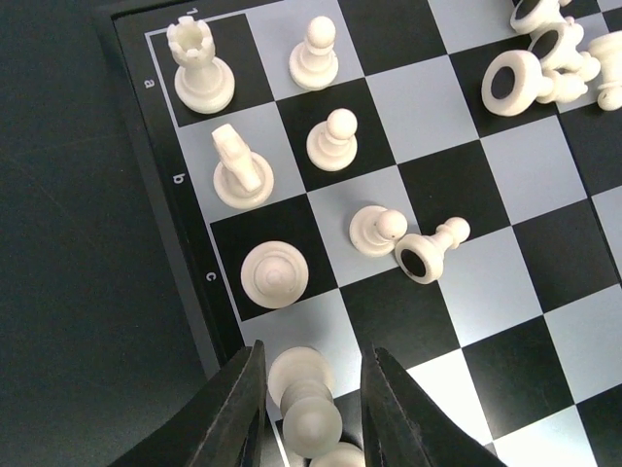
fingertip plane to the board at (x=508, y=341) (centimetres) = 3
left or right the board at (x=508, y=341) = right
